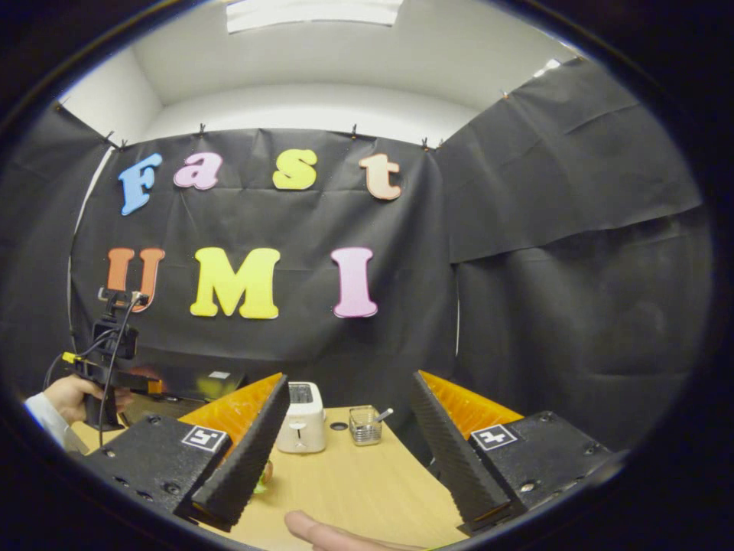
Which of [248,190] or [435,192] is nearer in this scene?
[248,190]

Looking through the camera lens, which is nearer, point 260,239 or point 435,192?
point 260,239

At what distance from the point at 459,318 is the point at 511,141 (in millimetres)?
951

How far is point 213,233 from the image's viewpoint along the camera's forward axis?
0.861 meters

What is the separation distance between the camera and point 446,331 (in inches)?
42.39

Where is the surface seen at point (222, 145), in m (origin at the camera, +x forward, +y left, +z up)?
(0.917, 0.708, 0.763)

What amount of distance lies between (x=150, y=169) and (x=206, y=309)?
86.1cm

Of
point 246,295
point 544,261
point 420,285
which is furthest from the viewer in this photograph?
point 420,285

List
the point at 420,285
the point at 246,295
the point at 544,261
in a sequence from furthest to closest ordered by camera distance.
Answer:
the point at 420,285, the point at 246,295, the point at 544,261

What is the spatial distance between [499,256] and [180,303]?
4.181 ft

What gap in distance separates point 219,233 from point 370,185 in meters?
0.732

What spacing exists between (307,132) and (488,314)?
1.324m

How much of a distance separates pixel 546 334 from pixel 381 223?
85.7 centimetres

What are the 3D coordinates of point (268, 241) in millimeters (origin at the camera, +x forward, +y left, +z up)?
(940, 400, 161)

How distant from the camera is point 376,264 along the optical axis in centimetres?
103.0

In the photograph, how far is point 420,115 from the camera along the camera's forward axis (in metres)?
1.372

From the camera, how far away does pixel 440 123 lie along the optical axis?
140.2 cm

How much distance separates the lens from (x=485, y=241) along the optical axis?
957mm

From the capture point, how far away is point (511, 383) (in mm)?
735

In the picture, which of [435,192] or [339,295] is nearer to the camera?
[339,295]

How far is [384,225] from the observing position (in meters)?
1.083

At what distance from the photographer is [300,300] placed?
3.030ft

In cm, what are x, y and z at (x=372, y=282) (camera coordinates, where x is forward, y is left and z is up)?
(101.5, -2.4, -3.4)
